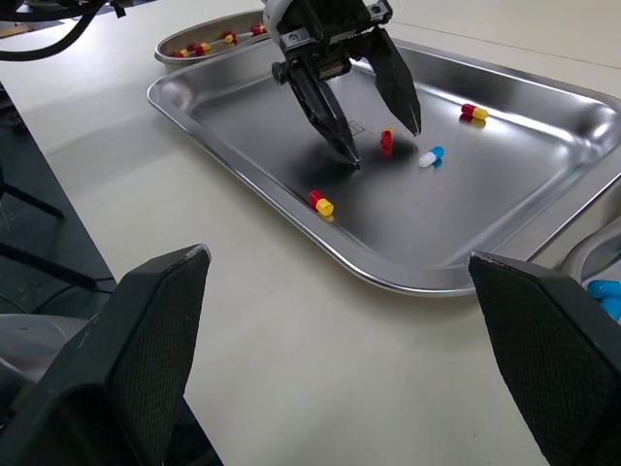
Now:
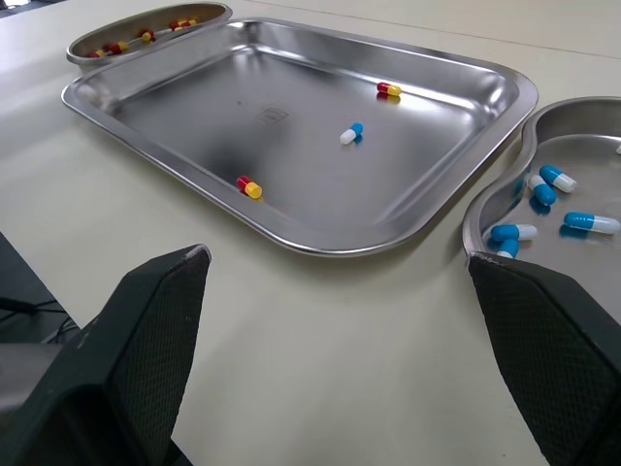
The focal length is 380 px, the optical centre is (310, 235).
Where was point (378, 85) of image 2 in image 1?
[463, 107]
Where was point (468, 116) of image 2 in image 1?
[564, 150]
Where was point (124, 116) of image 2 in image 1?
[202, 117]
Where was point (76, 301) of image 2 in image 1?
hidden
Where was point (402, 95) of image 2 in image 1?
[488, 119]
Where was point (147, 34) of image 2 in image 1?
[230, 36]
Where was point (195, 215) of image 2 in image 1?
[263, 225]
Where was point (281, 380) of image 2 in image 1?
[340, 419]
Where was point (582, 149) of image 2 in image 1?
out of view
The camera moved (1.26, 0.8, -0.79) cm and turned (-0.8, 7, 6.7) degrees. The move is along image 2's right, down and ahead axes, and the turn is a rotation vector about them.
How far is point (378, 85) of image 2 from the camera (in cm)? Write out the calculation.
In image 1: (463, 107)
Lens distortion: small
Without the rotation = (463, 107) rotated by (0.8, -7, -6.7) degrees = (397, 92)
Disparity in x = 397 - 378 = 19 px
Pixels from centre = 397 - 310 = 87 px
Depth = (focal length * move right - pixels from centre * move ahead) / disparity = (380 * 1.26 - 87 * (-0.79)) / 19 = (478.8 - (-68.73)) / 19 = 547.53 / 19 = 28.8 cm
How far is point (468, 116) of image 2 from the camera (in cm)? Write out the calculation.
In image 1: (564, 150)
Lens distortion: small
Without the rotation = (564, 150) rotated by (0.8, -7, -6.7) degrees = (492, 126)
Disparity in x = 492 - 468 = 24 px
Pixels from centre = 492 - 310 = 182 px
Depth = (focal length * move right - pixels from centre * move ahead) / disparity = (380 * 1.26 - 182 * (-0.79)) / 24 = (478.8 - (-143.78)) / 24 = 622.58 / 24 = 25.9 cm
